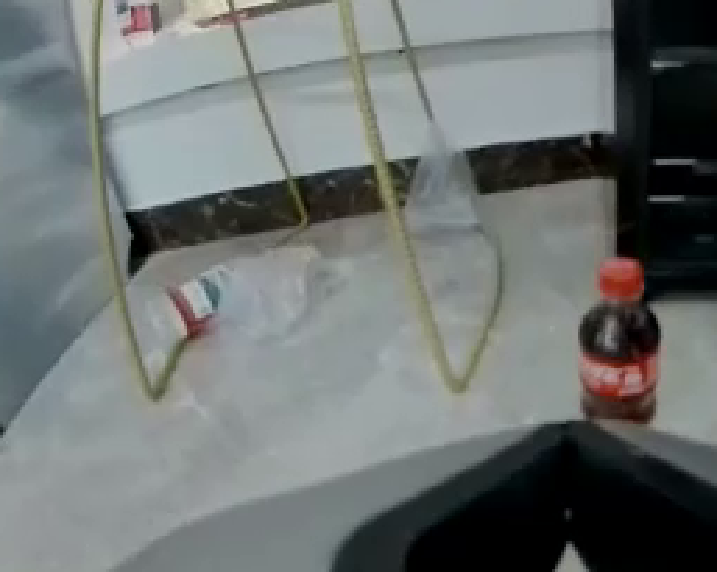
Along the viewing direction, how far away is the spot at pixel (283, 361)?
~51.5cm
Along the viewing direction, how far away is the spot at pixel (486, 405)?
~36.9cm
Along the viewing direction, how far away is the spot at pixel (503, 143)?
~69.0cm
